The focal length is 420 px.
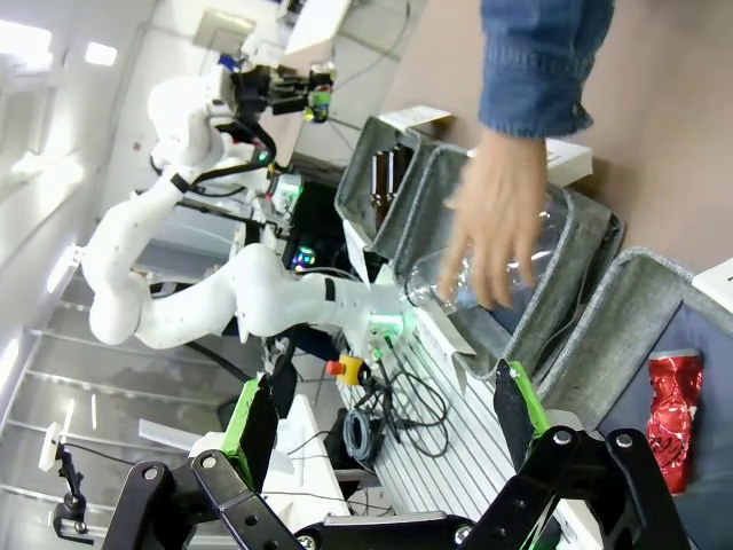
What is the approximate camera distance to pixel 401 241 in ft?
1.96

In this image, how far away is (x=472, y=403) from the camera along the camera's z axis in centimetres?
66.6

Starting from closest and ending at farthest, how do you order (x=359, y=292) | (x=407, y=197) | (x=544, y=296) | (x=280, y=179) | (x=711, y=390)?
(x=711, y=390), (x=544, y=296), (x=407, y=197), (x=359, y=292), (x=280, y=179)

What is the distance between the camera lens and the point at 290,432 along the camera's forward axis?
1121 millimetres

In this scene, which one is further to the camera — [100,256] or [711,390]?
[100,256]

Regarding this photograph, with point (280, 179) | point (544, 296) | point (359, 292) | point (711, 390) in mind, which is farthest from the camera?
point (280, 179)

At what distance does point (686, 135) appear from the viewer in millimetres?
310

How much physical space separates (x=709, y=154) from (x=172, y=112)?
80.2 cm

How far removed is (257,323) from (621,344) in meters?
0.67

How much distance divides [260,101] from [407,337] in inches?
22.00

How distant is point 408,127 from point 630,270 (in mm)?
472

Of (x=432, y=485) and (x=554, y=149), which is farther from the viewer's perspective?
(x=432, y=485)

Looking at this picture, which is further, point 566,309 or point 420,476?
point 420,476

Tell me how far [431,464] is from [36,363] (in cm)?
361.4

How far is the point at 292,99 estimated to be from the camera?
68.2 cm

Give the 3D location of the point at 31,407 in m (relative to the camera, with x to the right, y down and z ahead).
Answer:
(-2.600, 0.950, 2.490)

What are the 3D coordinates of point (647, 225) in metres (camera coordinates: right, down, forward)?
(0.289, -0.063, 0.347)

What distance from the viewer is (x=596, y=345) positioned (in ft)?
1.04

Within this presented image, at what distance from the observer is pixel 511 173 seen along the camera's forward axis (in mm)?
320

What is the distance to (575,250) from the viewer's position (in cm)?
34.7

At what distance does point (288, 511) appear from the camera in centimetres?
99.1

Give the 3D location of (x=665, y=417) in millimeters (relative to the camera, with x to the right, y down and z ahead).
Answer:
(243, 103, 257)

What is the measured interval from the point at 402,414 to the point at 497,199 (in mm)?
627
